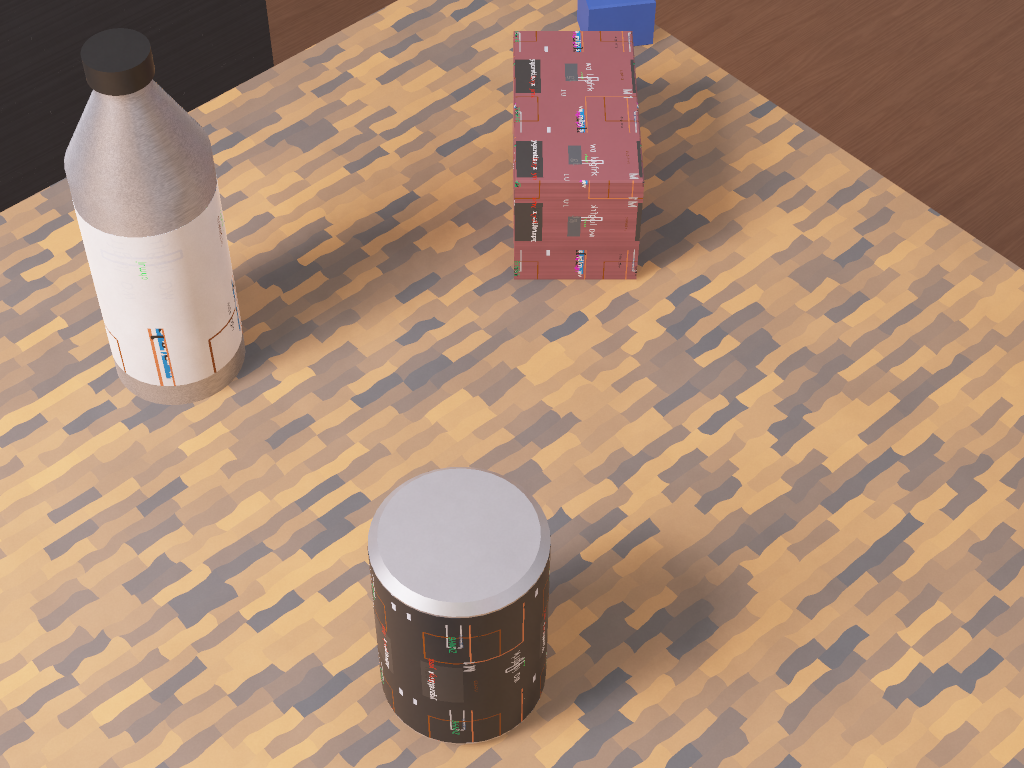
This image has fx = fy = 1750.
The actual distance between the bottle located at (153, 228) and the box located at (576, 156) is close to 22.9 cm.
The can located at (461, 602) lies at roughly 68.3 cm from the camera.
From the lens, the box located at (576, 156) is about 90.4 cm away.
From the viewpoint of this photo, pixel (561, 64) is 95.1 cm away.
Pixel (569, 88) appears at a camera distance of 93.8 cm.
